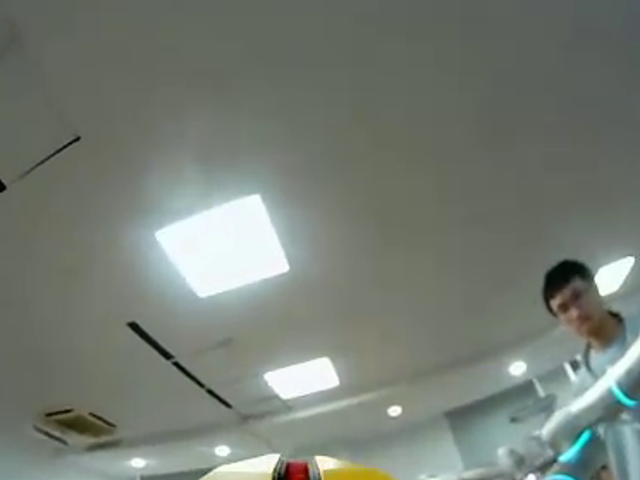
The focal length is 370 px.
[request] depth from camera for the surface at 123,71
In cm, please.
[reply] 120.5 cm
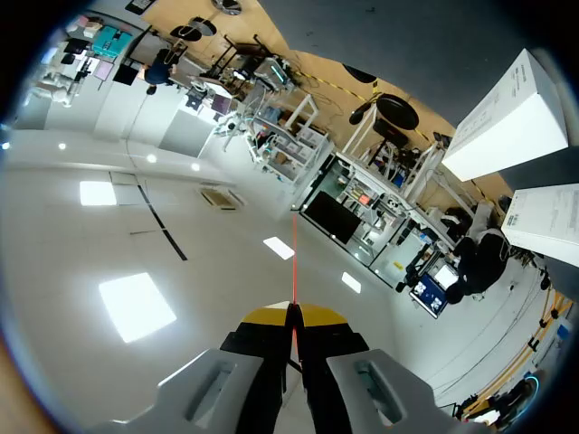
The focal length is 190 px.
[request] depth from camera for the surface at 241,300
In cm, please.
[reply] 208.2 cm
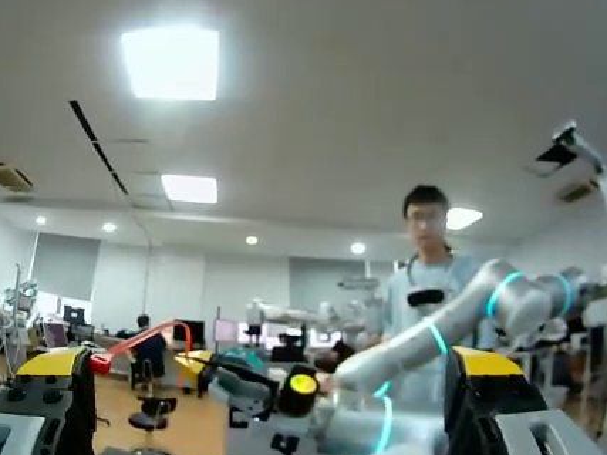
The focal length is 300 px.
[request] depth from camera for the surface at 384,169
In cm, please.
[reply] 297.2 cm
